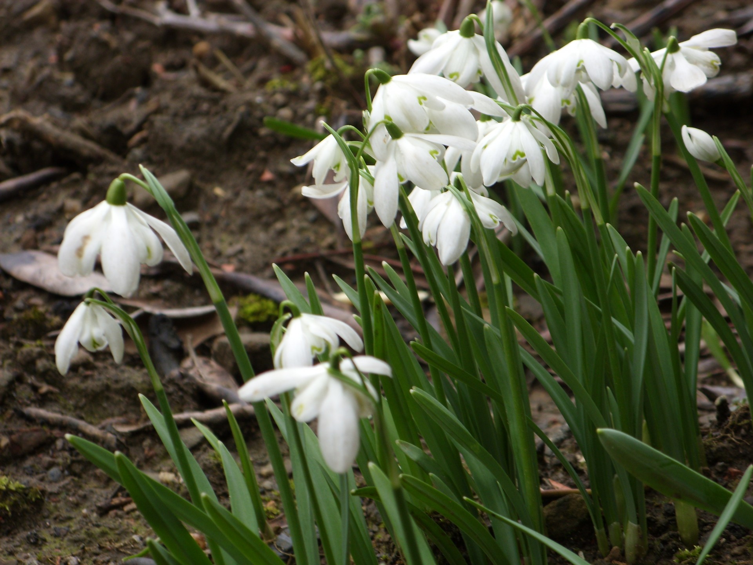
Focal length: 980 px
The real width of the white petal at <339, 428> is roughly 10 mm.
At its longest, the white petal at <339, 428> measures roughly 23 mm.
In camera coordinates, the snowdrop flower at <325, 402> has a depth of 252 mm.
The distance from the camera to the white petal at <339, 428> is 249 mm.
